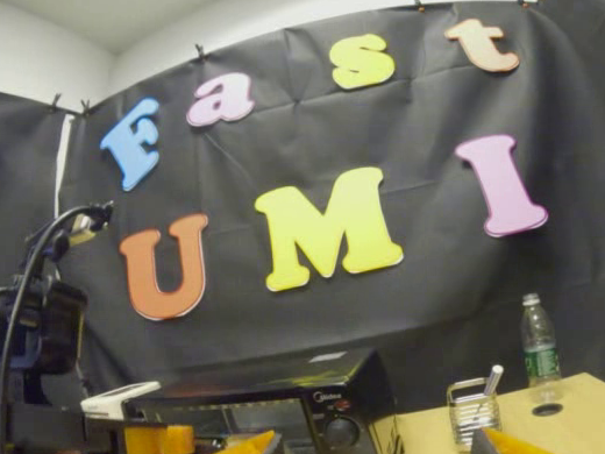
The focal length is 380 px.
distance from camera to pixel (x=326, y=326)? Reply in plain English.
Around 89.5 cm.
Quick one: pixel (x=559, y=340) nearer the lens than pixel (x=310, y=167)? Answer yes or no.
Yes
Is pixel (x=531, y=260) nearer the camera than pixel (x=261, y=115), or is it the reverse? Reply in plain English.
Going with pixel (x=531, y=260).
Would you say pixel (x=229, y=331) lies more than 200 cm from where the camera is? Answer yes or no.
No
